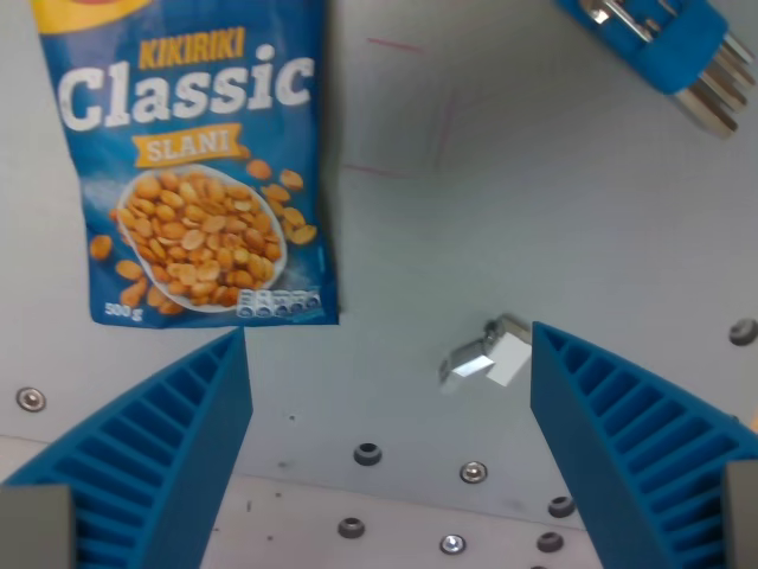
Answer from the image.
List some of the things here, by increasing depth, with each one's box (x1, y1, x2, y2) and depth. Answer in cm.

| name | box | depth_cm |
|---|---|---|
| blue peanut bag | [32, 0, 338, 328] | 34.4 |
| small metal bracket | [439, 314, 532, 394] | 41.7 |

